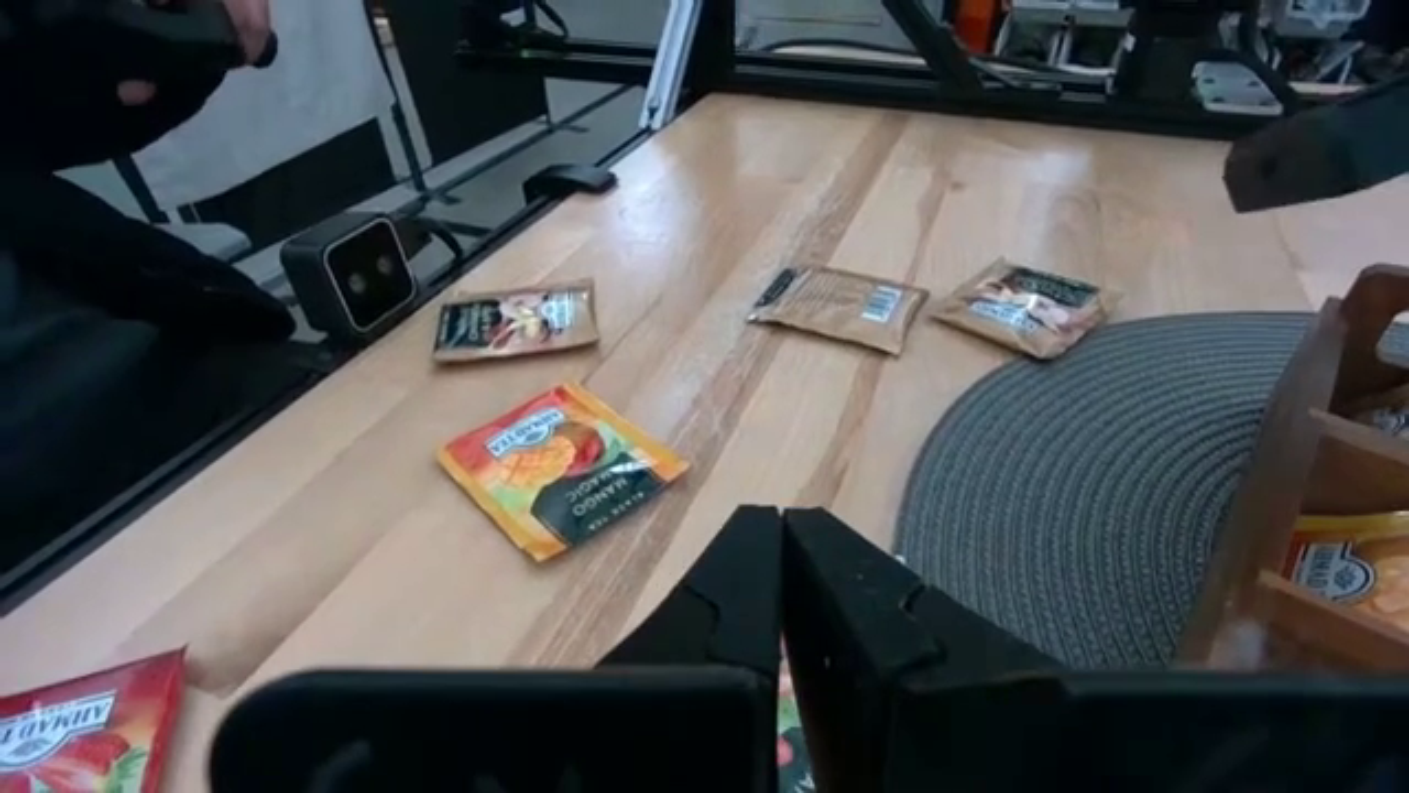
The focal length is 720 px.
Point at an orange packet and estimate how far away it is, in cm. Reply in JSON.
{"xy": [560, 468], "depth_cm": 26.5}
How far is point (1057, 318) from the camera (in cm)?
33.6
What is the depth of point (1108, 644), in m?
0.206
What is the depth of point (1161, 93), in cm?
53.2
